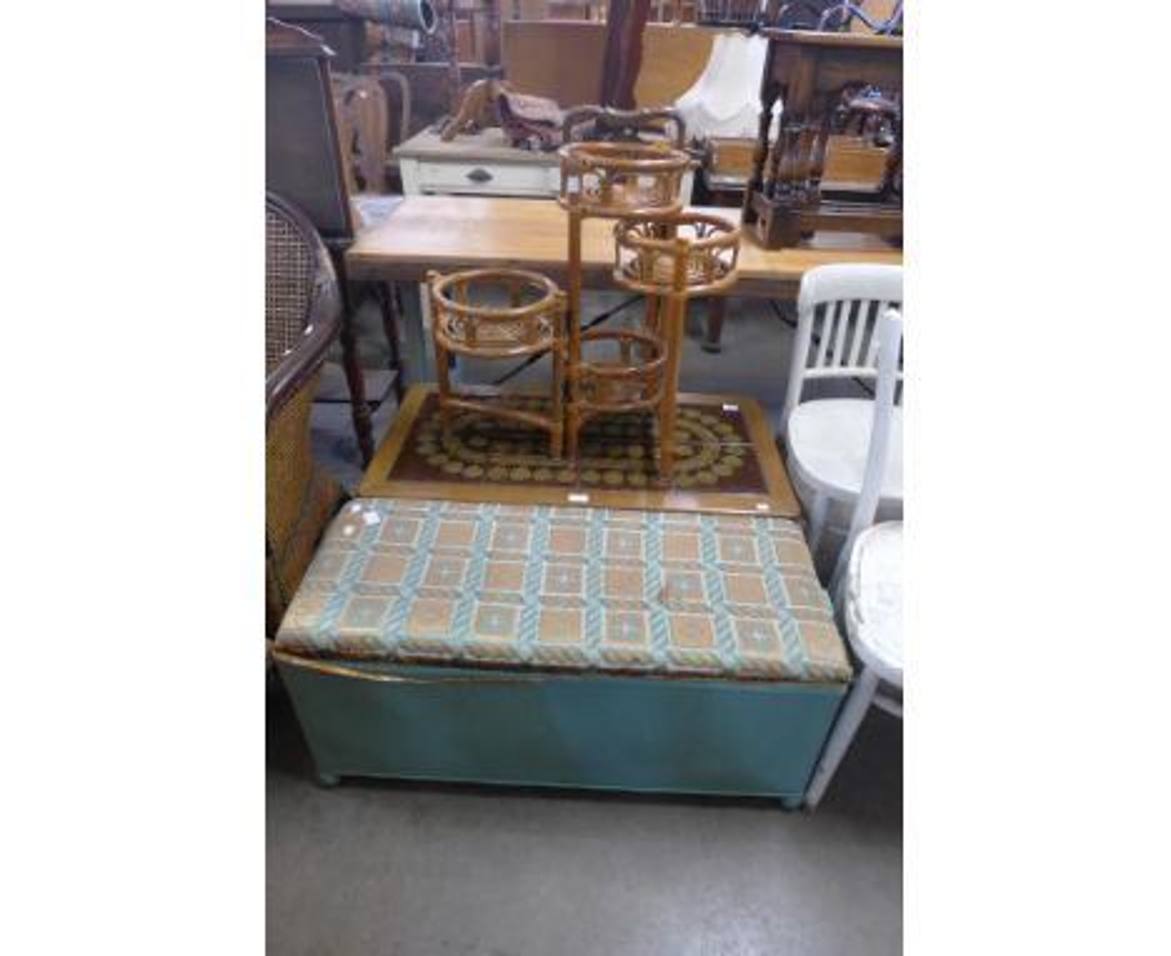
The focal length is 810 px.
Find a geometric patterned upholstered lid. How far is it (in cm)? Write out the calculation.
Position in the image: (569, 594)
Edge pixels: (304, 579), (829, 604)
Size in the image = √((829 − 304)² + (604 − 579)²) = 526 px
True size ≈ 95.0 cm
Depth = focal length × true size ÷ size in the image = 810 × 95.0 ÷ 526 = 146.3 cm
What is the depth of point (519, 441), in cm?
190.8
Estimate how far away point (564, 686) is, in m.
1.40
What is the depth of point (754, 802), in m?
1.63
